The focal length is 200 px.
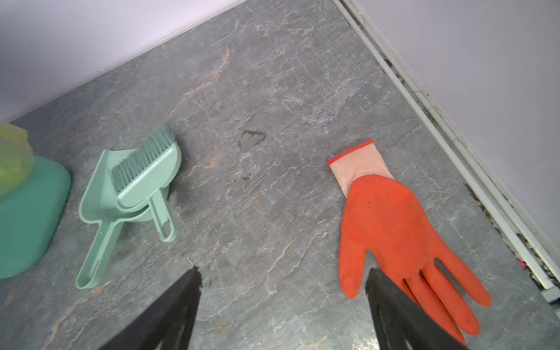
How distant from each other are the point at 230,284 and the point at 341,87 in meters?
0.319

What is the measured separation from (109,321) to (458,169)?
1.679 feet

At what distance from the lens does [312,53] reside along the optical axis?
347 mm

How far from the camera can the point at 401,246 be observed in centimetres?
21.9

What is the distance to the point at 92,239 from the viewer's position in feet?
1.053

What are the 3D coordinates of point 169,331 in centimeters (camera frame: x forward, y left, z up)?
(7.4, 4.3, -5.8)

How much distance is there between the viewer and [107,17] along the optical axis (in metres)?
0.382

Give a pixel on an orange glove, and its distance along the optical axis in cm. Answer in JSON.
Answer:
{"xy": [388, 230], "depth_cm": 22.6}

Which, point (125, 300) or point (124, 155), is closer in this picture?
point (125, 300)

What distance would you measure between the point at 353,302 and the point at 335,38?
38.2 cm

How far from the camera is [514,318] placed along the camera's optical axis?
0.663 ft

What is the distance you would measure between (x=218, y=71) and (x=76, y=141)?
1.031 ft

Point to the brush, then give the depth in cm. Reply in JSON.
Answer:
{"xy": [145, 169], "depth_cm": 31.4}

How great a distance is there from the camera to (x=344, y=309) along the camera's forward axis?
9.11 inches

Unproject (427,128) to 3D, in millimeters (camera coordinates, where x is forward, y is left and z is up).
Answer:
(274, -201, 52)

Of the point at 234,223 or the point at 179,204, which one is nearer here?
the point at 234,223

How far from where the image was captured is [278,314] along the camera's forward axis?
0.792 feet

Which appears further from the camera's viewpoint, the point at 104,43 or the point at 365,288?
the point at 104,43

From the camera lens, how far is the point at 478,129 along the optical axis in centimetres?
28.2
